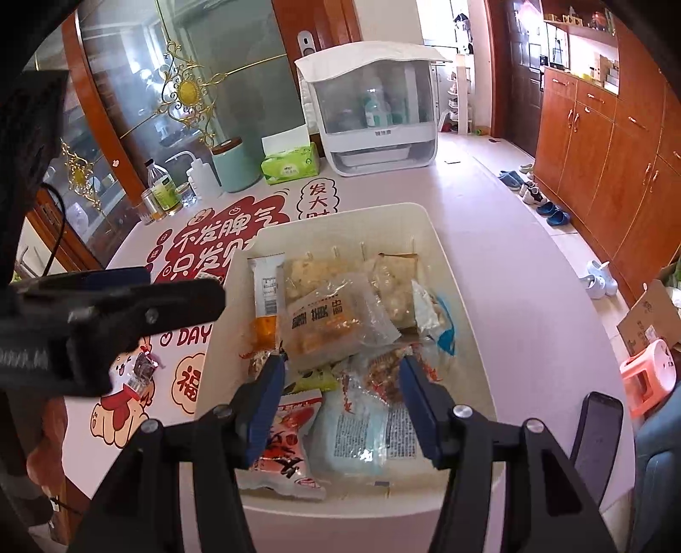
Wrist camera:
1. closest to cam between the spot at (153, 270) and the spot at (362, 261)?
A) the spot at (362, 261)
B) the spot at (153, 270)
A) the spot at (362, 261)
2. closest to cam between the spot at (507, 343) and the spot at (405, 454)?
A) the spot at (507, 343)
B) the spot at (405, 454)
B) the spot at (405, 454)
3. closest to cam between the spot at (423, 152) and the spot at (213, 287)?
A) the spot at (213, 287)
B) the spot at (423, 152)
A) the spot at (213, 287)
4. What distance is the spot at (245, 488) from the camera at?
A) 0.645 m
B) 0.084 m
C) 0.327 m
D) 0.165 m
D) 0.165 m
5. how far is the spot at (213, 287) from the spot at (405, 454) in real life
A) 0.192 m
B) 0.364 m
A) 0.192 m
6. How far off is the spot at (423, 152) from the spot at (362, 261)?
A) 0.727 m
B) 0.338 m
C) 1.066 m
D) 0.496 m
B) 0.338 m
